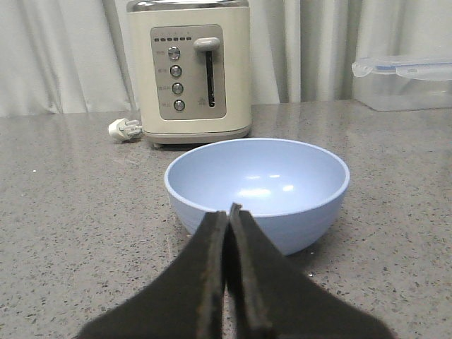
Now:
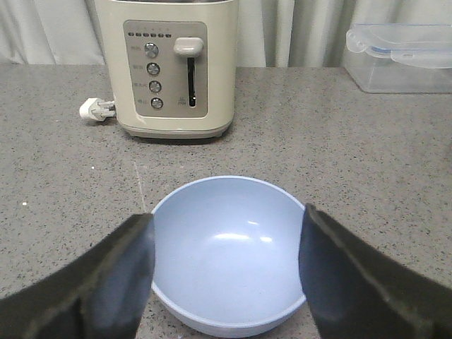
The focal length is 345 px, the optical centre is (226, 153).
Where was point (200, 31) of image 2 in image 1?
[217, 32]
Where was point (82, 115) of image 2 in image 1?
[110, 133]
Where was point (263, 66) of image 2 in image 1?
[277, 102]
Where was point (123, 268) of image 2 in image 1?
on the gripper
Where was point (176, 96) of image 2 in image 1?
[197, 96]
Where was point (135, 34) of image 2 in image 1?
[160, 39]
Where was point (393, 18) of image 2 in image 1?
[394, 53]
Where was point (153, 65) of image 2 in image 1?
[176, 67]
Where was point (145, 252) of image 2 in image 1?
on the gripper
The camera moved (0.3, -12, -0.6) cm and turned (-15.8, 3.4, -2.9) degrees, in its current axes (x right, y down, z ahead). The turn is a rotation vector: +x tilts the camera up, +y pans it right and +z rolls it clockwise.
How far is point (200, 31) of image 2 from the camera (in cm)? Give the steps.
Same point in image 1: (217, 32)
Lens distortion: small
Corrected for the turn = (217, 32) rotated by (15.8, -3.4, 2.9) degrees = (203, -91)
Disparity in y = -91 - 31 = -122 px
Pixels from centre = -91 - 153 = -244 px
Depth = (focal length * move down - pixels from centre * move ahead) / disparity = (345 * (-12) - (-244) * (-0.6)) / (-122) = (-4140 - 146.4) / (-122) = -4286.4 / (-122) = 35.1 cm
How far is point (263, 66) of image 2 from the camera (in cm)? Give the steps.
Same point in image 1: (277, 102)
Lens distortion: small
Corrected for the turn = (277, 102) rotated by (15.8, -3.4, 2.9) degrees = (265, 1)
Disparity in y = 1 - 66 = -65 px
Pixels from centre = 1 - 153 = -152 px
Depth = (focal length * move down - pixels from centre * move ahead) / disparity = (345 * (-12) - (-152) * (-0.6)) / (-65) = (-4140 - 91.2) / (-65) = -4231.2 / (-65) = 65.1 cm
